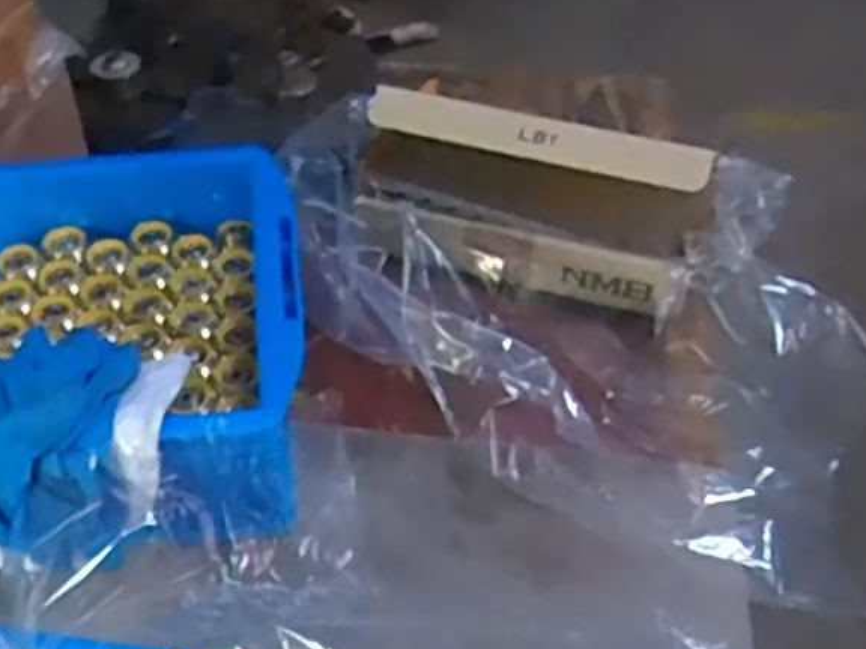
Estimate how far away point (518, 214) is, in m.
0.60
